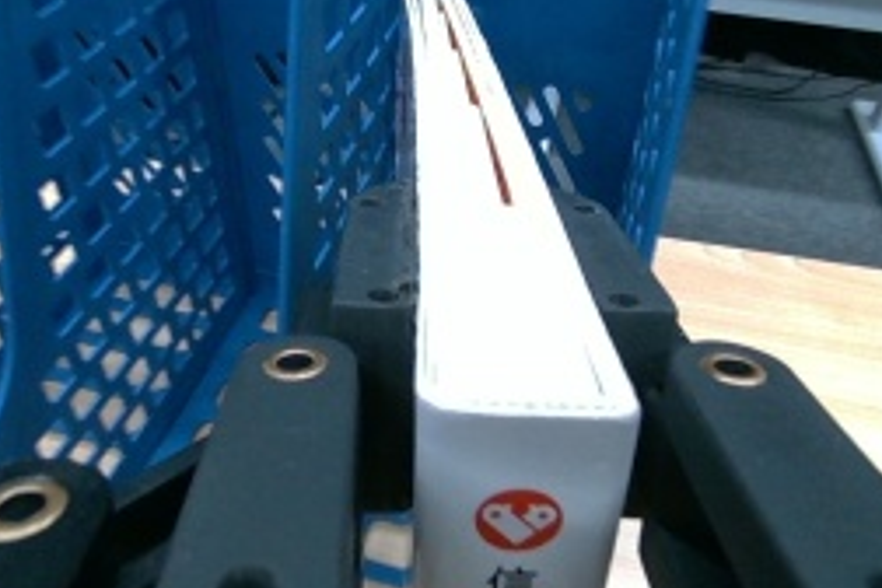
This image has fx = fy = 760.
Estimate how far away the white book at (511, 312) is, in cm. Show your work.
True span ≈ 1.8 cm
Edge pixels: (418, 314), (596, 312)
Span in pixels = √((596 − 418)² + (314 − 312)²) = 178 px
Depth = focal length × true span / span in pixels = 760 × 1.8 / 178 = 7.7 cm
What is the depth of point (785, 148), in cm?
163.0
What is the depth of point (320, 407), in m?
0.07
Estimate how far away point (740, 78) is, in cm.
186.8
